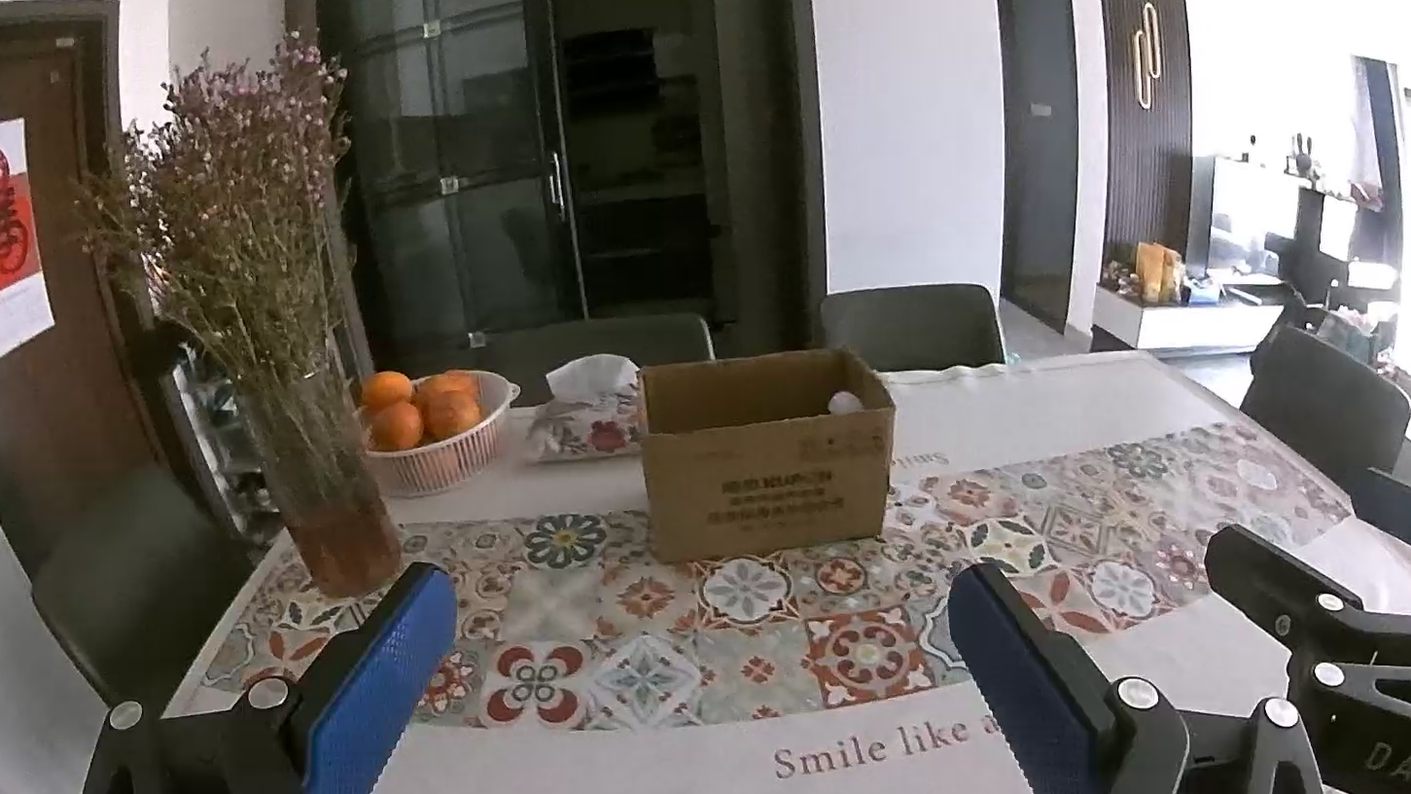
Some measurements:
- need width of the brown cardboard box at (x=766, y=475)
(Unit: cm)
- about 23.0 centimetres
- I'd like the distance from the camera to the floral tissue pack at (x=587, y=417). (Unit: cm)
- about 76.8 centimetres
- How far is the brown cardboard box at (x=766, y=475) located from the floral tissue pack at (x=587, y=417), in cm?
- about 31.2 centimetres
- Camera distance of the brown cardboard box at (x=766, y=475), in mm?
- about 540 millimetres
